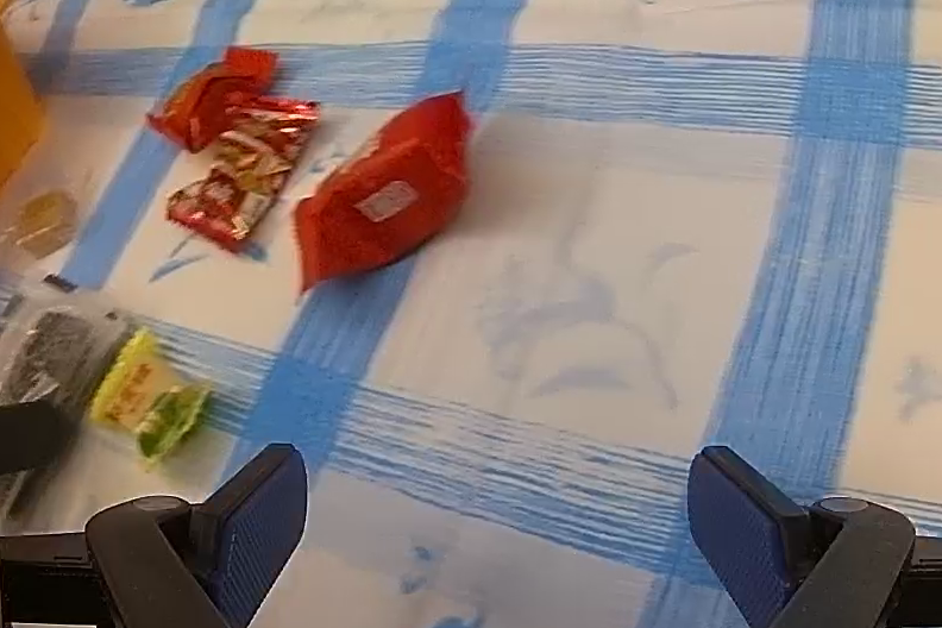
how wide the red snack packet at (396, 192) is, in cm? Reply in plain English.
For the red snack packet at (396, 192), the width is 2.9 centimetres.

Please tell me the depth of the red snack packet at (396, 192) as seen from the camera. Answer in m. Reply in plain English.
From the viewpoint of this photo, the red snack packet at (396, 192) is 0.221 metres away.

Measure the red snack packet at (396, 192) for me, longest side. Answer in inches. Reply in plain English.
A ruler laid along the red snack packet at (396, 192) would read about 2.3 inches.

